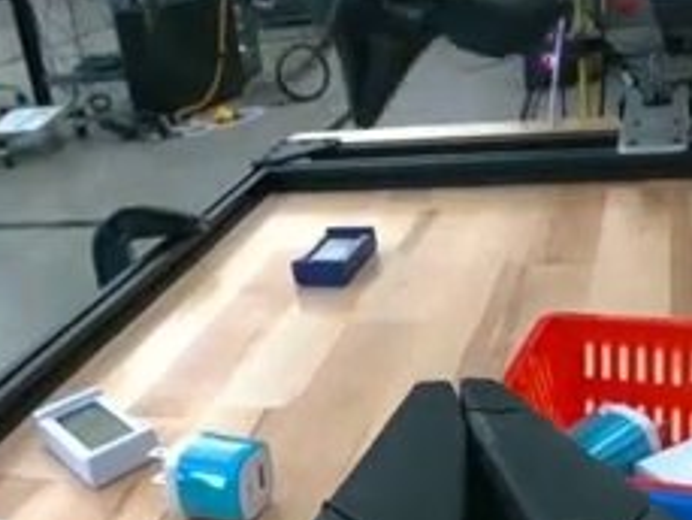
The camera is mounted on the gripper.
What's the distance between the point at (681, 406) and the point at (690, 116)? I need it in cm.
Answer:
40.6 cm.
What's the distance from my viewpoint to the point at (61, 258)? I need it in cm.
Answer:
313.6 cm.
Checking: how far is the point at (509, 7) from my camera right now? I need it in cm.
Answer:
49.9 cm.
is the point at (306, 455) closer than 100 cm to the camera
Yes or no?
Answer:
Yes.
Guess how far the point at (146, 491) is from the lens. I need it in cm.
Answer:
43.0 cm.
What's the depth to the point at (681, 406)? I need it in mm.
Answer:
385 mm.
